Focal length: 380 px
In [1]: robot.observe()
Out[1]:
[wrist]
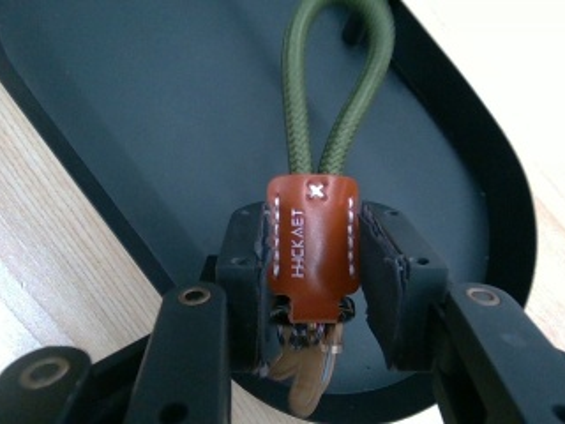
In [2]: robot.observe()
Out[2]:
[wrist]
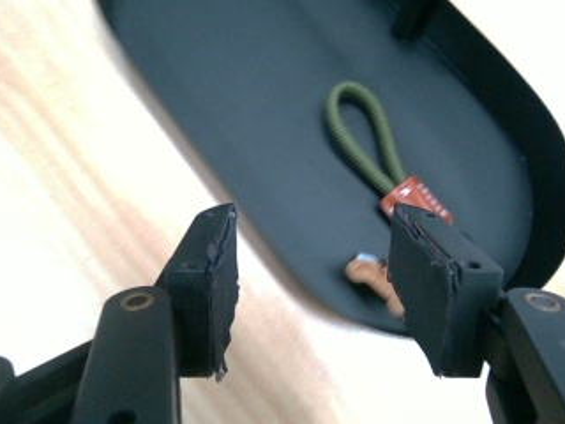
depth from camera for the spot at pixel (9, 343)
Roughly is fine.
0.18 meters.

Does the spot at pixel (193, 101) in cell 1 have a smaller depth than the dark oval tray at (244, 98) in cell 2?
Yes.

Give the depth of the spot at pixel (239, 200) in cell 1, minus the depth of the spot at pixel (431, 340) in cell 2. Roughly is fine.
0.10 meters.

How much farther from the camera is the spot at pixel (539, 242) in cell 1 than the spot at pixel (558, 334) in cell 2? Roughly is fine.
0.13 meters.

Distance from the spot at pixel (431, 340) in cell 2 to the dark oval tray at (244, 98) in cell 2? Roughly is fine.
0.17 meters.

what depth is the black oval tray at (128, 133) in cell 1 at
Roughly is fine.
0.18 meters.

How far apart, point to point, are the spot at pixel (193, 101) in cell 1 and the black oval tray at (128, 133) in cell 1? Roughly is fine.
0.03 meters.

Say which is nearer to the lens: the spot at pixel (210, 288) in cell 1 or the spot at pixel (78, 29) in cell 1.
The spot at pixel (210, 288) in cell 1.

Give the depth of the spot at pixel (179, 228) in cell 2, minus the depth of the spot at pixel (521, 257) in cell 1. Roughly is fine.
0.03 meters.

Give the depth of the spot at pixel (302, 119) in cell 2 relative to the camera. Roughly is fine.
0.22 meters.

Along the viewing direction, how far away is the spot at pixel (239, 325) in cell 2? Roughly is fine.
0.19 meters.

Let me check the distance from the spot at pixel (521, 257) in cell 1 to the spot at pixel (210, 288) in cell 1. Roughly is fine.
0.15 meters.

